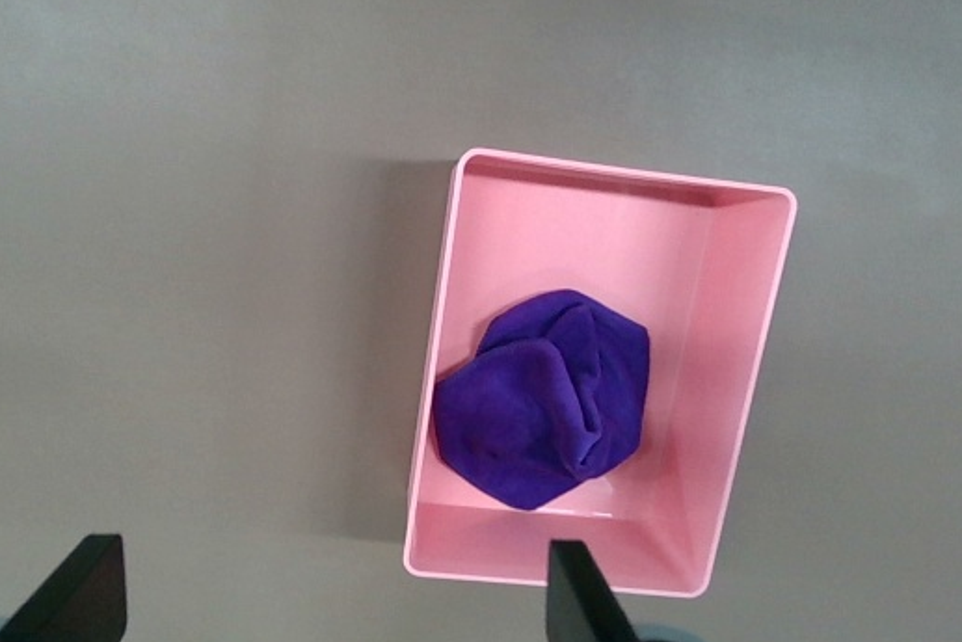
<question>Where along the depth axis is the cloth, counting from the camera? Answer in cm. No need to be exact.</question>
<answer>Roughly 58 centimetres from the viewpoint.</answer>
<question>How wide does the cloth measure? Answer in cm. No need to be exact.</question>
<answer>Around 19 centimetres, I'd say.</answer>
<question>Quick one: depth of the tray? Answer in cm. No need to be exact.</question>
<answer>About 59 centimetres.</answer>
